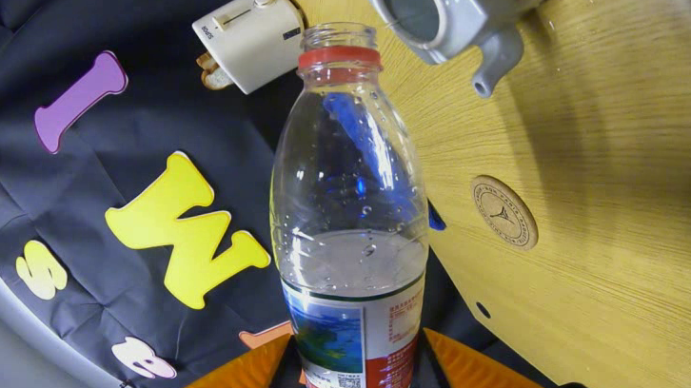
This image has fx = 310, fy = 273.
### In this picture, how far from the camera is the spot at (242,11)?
about 32.9 cm

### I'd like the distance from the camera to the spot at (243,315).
about 67.2 cm

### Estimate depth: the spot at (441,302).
about 73.0 cm

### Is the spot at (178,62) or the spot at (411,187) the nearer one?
the spot at (411,187)

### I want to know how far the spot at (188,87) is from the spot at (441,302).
about 84.7 cm

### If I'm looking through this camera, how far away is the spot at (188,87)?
about 55.0 cm

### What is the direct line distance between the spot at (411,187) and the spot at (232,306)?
about 71.4 cm

